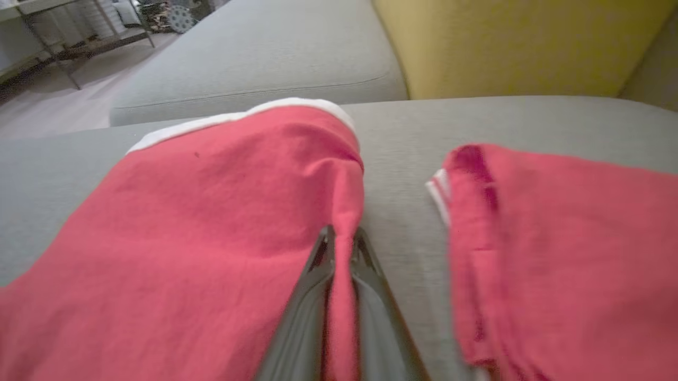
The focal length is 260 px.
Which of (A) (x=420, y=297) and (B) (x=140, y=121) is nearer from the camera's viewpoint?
(A) (x=420, y=297)

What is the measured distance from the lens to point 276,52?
472 mm

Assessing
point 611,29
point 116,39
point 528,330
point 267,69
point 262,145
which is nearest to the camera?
point 528,330

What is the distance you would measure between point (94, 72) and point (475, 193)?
257.2 centimetres

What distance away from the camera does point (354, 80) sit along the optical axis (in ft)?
1.428

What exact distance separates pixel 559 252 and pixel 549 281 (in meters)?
0.014

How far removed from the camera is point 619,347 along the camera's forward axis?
8.2cm

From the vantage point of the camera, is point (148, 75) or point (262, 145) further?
point (148, 75)

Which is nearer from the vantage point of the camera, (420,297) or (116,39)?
(420,297)

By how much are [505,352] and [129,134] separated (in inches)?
14.94

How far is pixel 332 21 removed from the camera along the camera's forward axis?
583mm

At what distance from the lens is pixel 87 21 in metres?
2.297

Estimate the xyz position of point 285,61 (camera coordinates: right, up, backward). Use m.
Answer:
(-0.096, 0.265, -0.454)

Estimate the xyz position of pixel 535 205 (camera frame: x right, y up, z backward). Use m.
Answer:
(0.085, 0.003, -0.112)

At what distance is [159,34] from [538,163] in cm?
311.5

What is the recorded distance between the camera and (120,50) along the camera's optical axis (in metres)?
2.043

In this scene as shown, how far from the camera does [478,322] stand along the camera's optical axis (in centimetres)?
10.5

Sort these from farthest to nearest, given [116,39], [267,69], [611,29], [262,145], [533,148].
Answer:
[116,39] → [267,69] → [611,29] → [533,148] → [262,145]

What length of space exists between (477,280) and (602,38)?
431 mm

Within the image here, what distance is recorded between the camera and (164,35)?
7.219 feet

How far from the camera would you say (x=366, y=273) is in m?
0.079

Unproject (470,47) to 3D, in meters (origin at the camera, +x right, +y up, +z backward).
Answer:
(0.174, 0.219, -0.340)

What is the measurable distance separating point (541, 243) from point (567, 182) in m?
0.042
